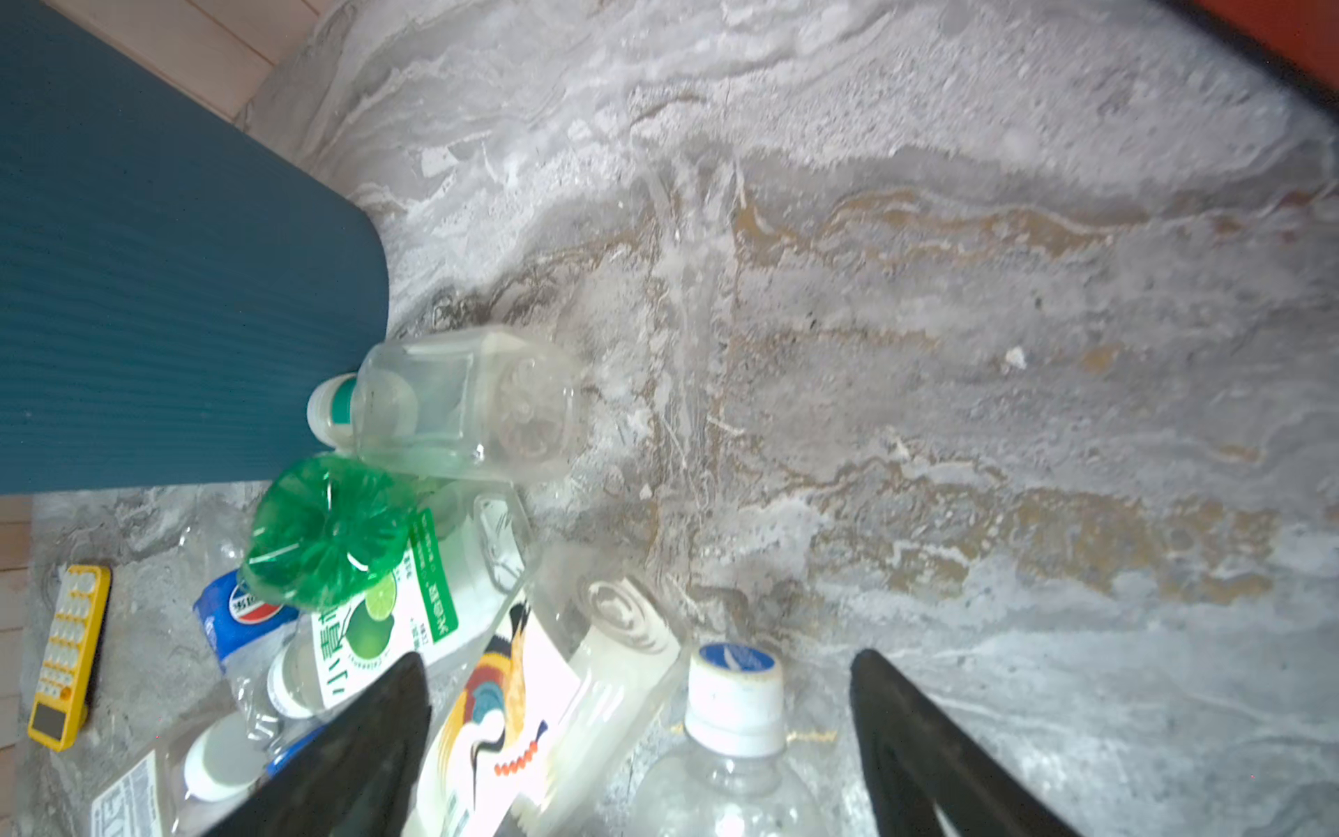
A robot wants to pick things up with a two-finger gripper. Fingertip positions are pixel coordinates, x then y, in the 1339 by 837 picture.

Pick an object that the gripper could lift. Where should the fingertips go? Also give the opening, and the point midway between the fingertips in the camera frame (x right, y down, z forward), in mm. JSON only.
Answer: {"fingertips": [[682, 665], [826, 699]], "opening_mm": 51, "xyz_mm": [40, 89, 164]}

